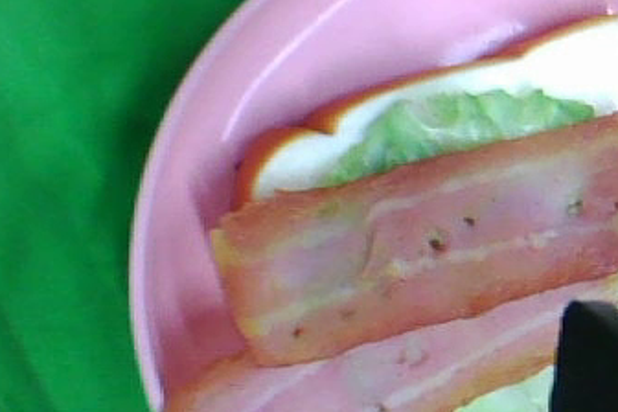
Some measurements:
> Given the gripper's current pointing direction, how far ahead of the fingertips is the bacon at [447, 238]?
120 mm
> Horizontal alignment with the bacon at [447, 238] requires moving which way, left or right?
right
